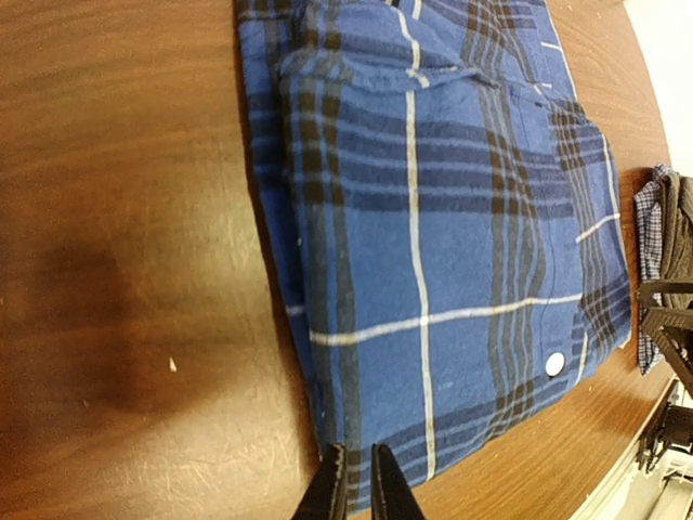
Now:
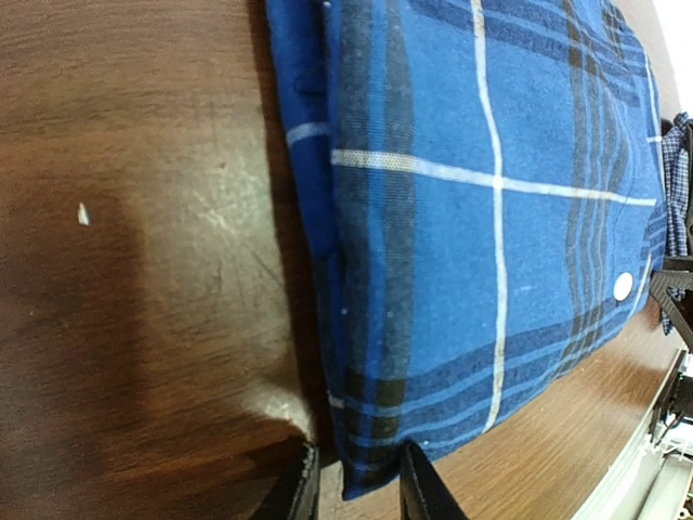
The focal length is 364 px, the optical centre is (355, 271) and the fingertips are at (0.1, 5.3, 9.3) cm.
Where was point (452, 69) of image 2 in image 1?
[389, 250]
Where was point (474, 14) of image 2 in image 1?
[410, 195]
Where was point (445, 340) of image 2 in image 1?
[384, 426]
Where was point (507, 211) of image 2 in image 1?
[432, 337]
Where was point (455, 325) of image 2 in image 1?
[391, 416]
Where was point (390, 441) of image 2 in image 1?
[356, 486]
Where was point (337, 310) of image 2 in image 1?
[319, 412]
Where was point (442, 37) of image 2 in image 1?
[382, 225]
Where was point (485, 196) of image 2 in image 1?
[413, 333]
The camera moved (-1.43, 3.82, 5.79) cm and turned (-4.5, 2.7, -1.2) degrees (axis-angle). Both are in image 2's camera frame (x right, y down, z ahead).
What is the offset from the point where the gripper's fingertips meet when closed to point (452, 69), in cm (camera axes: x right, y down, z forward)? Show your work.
In image 1: (389, 250)
Lens distortion: too large to triangulate
Depth by eye: about 8.2 cm
Right of the camera: about 2.5 cm
Down from the camera: about -5.1 cm
From the fingertips = (right, down, depth) - fingertips = (2.5, -5.1, 8.2) - (0.1, 5.3, 9.3) = (2.4, -10.4, -1.1) cm
Would closing now pinch that exact spot? no
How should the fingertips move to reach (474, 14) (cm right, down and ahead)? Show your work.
In image 1: (410, 195)
Lens distortion: too large to triangulate
Depth by eye: about 8.4 cm
Right of the camera: about 3.5 cm
Down from the camera: about -7.4 cm
From the fingertips = (right, down, depth) - fingertips = (3.5, -7.4, 8.4) - (0.1, 5.3, 9.3) = (3.4, -12.7, -0.9) cm
Would closing now pinch that exact spot? no
